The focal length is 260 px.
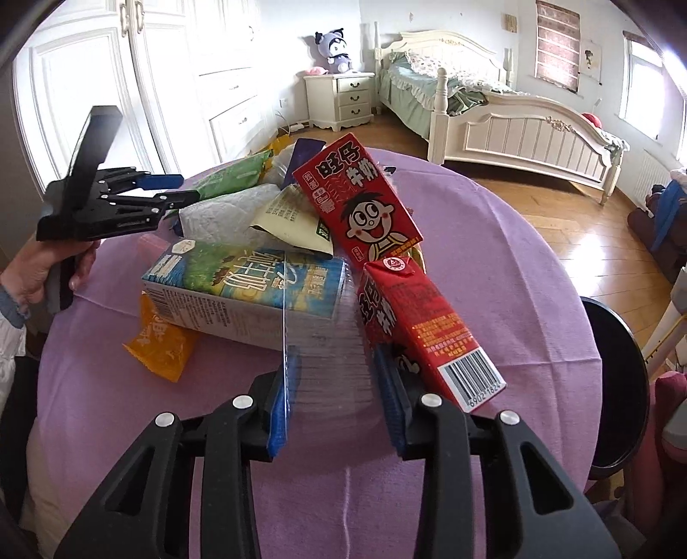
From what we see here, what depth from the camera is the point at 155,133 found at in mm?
597

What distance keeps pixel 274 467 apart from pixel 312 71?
295.1 cm

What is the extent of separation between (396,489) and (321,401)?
0.068 m

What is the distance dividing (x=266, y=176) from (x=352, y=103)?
103.08 inches

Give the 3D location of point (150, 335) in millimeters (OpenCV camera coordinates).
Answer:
(-141, 36, 161)

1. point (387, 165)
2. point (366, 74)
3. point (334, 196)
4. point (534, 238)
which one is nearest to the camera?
point (334, 196)

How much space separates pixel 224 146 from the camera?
112.7 centimetres

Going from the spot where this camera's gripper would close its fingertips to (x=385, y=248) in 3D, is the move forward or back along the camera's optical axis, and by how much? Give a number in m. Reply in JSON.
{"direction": "forward", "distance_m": 0.041}

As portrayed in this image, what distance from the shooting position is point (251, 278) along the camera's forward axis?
0.147 meters

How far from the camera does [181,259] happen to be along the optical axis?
0.156 metres

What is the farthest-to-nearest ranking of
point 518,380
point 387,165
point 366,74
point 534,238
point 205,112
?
point 366,74 > point 205,112 > point 387,165 > point 534,238 > point 518,380

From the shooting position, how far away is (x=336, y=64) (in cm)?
199.2

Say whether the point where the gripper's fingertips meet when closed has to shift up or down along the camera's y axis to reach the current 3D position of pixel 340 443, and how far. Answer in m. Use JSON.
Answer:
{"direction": "down", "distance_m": 0.050}

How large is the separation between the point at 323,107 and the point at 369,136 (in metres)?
0.615

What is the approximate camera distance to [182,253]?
6.30 inches

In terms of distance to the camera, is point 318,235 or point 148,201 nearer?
point 318,235

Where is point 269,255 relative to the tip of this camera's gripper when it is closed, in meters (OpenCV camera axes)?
(-0.043, -0.057, 0.033)

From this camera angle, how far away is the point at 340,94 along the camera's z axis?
6.734 feet

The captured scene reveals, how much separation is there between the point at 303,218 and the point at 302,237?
2.1 centimetres

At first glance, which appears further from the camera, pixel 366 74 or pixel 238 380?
pixel 366 74

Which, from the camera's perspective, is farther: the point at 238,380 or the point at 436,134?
the point at 436,134

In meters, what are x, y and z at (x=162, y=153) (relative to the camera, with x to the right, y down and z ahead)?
(-0.583, -0.448, 0.659)

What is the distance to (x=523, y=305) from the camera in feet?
0.543

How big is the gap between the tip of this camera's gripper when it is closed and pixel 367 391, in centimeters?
3.0

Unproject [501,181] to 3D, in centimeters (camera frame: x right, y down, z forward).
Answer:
(115.6, -74.3, 148.5)

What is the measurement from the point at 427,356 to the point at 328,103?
2754 millimetres

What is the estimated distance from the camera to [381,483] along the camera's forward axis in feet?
0.365
